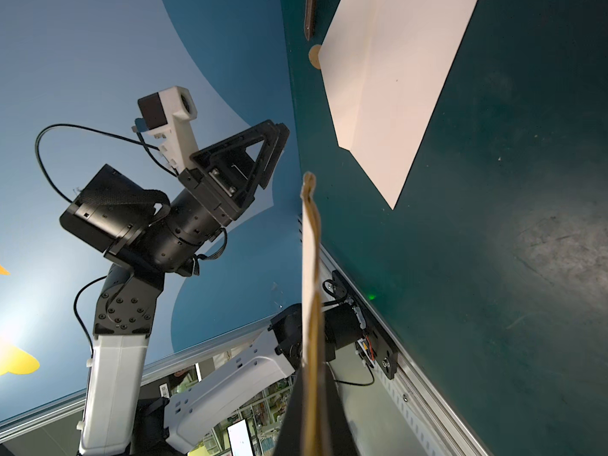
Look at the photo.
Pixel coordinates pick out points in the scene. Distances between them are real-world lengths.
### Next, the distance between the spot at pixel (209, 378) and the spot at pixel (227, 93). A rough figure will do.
49 cm

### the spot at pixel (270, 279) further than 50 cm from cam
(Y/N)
Y

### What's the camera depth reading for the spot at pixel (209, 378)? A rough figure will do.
46 cm

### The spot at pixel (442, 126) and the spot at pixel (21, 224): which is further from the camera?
the spot at pixel (21, 224)

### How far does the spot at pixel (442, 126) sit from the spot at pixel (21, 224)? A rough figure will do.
74 cm

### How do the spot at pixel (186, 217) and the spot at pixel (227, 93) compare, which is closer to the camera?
the spot at pixel (186, 217)

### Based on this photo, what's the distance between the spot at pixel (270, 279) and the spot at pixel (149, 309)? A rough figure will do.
47 cm

